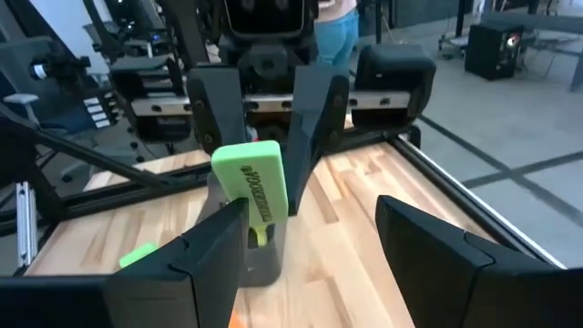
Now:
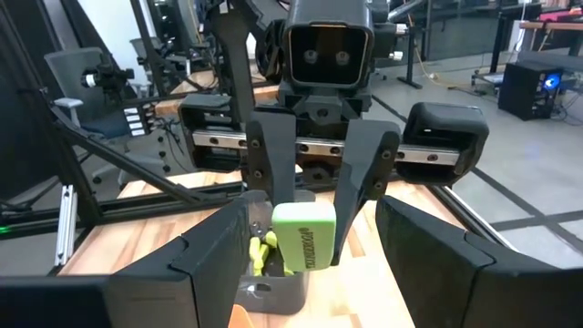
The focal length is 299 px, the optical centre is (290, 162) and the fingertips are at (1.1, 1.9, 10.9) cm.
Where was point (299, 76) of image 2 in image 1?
[238, 27]
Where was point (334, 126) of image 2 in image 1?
[282, 78]
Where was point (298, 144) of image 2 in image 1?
[247, 102]
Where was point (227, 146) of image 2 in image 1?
[172, 113]
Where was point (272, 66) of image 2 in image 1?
[216, 26]
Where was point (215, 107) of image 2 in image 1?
[152, 70]
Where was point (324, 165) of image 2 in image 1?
[278, 123]
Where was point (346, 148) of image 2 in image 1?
[295, 97]
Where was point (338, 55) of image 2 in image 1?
[277, 1]
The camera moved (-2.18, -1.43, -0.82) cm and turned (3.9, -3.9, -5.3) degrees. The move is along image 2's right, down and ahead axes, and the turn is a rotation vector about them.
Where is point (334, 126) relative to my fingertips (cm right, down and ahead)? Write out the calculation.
Same point in image 1: (282, 78)
Lens distortion: small
Without the rotation = (282, 78) rotated by (-3.9, 3.9, 5.3) degrees = (309, 100)
Shift in y = 100 - 126 = -26 px
Pixels from centre = 100 - 162 = -62 px
Depth = (focal length × move down - pixels from centre × move ahead) / shift = (299 × (-1.43) - (-62) × (-0.82)) / (-26) = (-427.57 - 50.84) / (-26) = -478.41 / (-26) = 18.4 cm
Right of the camera = (x - centre x) × depth / focal length = (334 - 290) × 18.4 / 299 = 2.7 cm
Down from the camera = (y - centre y) × depth / focal length = (126 - 162) × 18.4 / 299 = -2.2 cm
Offset = (right, down, depth) - fingertips = (2.7, -2.2, 18.4) - (1.1, 1.9, 10.9) = (1.6, -4.1, 7.5) cm
Between the fingers? no
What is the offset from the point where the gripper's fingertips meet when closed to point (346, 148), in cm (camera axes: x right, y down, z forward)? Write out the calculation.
Same point in image 1: (295, 97)
Lens distortion: small
Without the rotation = (295, 97) rotated by (-3.9, 3.9, 5.3) degrees = (320, 119)
Shift in y = 119 - 148 = -29 px
Pixels from centre = 119 - 162 = -43 px
Depth = (focal length × move down - pixels from centre × move ahead) / shift = (299 × (-1.43) - (-43) × (-0.82)) / (-29) = (-427.57 - 35.26) / (-29) = -462.83 / (-29) = 16.0 cm
Right of the camera = (x - centre x) × depth / focal length = (346 - 290) × 16.0 / 299 = 3.0 cm
Down from the camera = (y - centre y) × depth / focal length = (148 - 162) × 16.0 / 299 = -0.7 cm
Offset = (right, down, depth) - fingertips = (3.0, -0.7, 16.0) - (1.1, 1.9, 10.9) = (1.9, -2.6, 5.1) cm
Between the fingers? no
